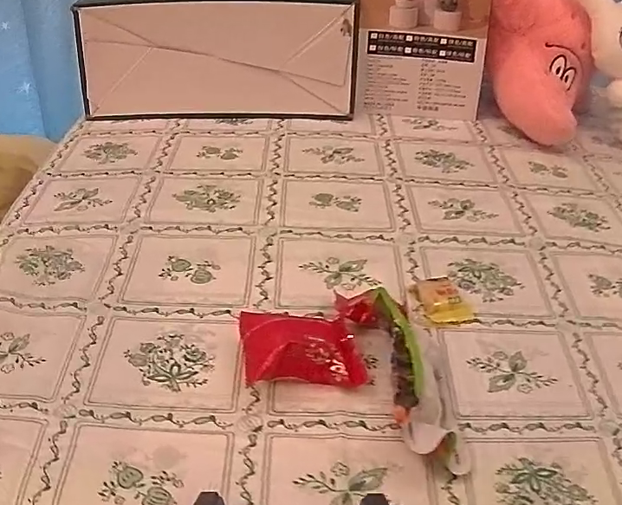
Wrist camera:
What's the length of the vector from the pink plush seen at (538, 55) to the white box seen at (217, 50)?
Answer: 328 mm
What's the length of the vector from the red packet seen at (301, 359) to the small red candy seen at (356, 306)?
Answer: 59 mm
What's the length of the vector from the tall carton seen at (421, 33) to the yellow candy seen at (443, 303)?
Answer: 337 mm
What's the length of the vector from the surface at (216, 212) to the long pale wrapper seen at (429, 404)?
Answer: 239 mm
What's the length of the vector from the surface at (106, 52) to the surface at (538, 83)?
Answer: 431 mm
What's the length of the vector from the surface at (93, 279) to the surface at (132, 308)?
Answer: 44 mm
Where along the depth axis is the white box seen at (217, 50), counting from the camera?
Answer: 608 mm
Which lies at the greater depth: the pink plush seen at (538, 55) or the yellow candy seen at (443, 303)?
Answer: The pink plush
